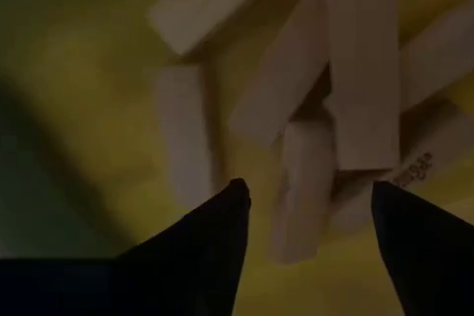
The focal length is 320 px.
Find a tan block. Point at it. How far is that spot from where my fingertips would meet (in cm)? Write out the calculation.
Where the fingertips would meet: pixel (315, 197), depth: about 11.0 cm
Tan block: pixel (308, 154), depth: about 14.3 cm
Forward = object depth - fingertip depth = 14.3 - 11.0 = 3.3 cm
Right of the fingertips: about 0.0 cm
Down from the fingertips: about -1.4 cm
Total distance = sqrt(forward^2 + right^2 + down^2) = sqrt(3.3^2 + 0.0^2 + (-1.4)^2) = 3.6 cm
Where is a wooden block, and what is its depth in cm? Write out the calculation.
Pixel: (293, 62)
Opposite edges: (265, 50), (315, 82)
Apparent size = sqrt((315 - 265)^2 + (82 - 50)^2) = 59 px
True size: about 2.7 cm
Depth = focal length * true size / apparent size = 320 * 2.7 / 59 = 14.6 cm
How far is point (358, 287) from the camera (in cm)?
19.4
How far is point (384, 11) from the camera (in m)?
0.114
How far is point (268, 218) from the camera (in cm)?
18.3
